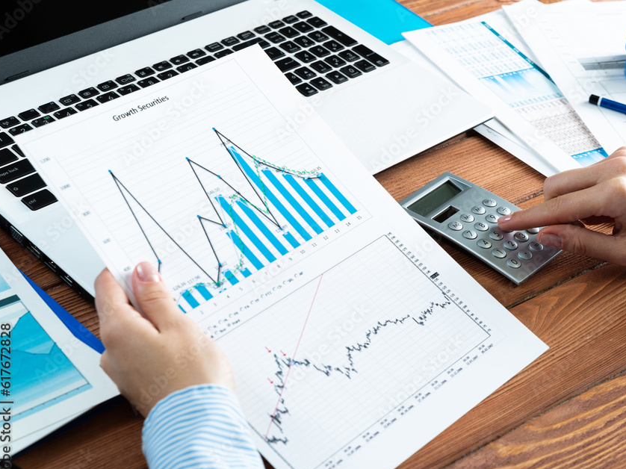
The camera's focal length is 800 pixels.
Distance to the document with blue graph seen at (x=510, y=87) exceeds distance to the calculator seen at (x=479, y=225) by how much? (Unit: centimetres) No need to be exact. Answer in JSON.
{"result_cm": 15}

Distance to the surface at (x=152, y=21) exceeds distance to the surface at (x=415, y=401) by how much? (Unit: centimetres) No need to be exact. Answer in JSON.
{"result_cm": 24}

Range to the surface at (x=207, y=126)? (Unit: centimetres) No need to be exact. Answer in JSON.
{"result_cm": 56}

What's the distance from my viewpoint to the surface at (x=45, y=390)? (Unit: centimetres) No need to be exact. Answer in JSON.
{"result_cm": 49}

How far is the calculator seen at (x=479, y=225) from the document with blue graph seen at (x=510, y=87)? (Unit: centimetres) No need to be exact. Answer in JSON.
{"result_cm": 21}

